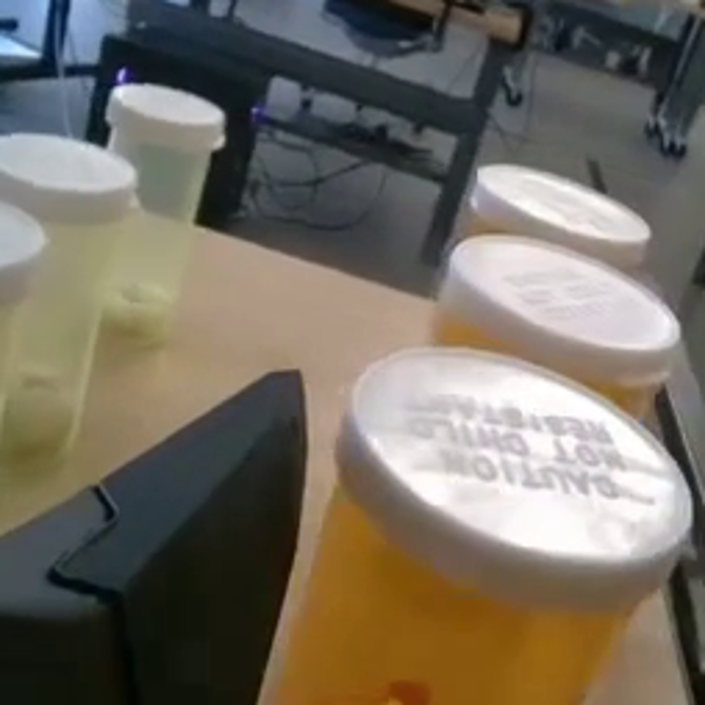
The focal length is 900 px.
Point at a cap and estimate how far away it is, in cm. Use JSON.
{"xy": [539, 295], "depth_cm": 16.4}
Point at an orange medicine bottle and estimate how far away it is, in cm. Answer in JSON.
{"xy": [509, 509], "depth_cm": 9.3}
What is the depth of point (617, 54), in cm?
473.7
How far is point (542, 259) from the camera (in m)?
0.179
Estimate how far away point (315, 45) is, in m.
3.160
